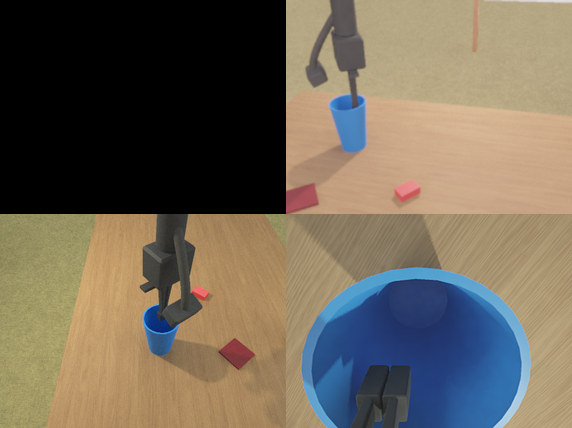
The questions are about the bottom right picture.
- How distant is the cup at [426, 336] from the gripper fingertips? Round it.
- 3 in
